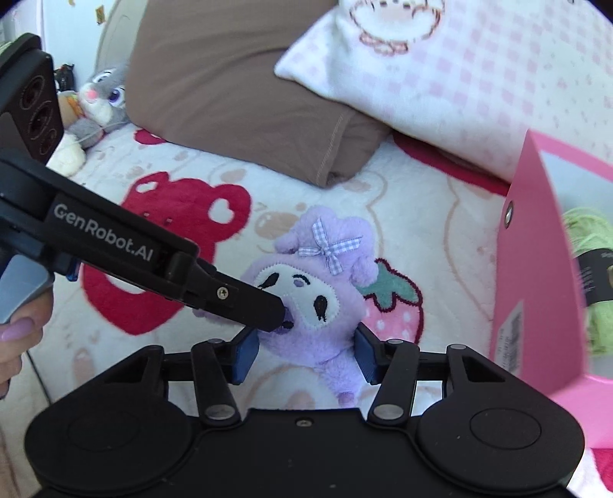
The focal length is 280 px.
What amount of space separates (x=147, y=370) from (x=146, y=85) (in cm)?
61.6

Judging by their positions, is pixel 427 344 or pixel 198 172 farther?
pixel 198 172

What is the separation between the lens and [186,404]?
17.2cm

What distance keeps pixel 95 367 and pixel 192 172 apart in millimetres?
285

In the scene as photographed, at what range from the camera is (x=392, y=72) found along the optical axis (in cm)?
22.3

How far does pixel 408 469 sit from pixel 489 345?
0.582 ft

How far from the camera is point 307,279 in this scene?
0.14 m

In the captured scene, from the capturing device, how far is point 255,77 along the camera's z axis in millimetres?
312

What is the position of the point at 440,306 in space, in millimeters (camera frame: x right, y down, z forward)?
(104, 31, 198)

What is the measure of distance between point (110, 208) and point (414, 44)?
0.966ft

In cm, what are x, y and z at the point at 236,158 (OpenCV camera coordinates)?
(-9.0, -14.6, 36.3)

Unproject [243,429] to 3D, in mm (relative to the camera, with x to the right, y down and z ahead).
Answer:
(-13, 35, 53)

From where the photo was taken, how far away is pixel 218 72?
0.34m

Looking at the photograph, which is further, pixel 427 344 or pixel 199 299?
pixel 427 344

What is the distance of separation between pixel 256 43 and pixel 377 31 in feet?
0.61

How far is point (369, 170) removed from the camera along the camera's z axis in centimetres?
31.5

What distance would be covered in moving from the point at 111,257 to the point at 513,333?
7.61 inches

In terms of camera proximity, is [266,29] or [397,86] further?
[266,29]

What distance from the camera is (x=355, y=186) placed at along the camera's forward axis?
299 millimetres

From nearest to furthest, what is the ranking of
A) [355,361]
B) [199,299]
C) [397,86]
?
[199,299], [355,361], [397,86]

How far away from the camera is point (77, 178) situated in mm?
470

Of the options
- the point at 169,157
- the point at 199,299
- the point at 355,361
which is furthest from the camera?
the point at 169,157

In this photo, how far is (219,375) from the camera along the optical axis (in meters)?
0.07
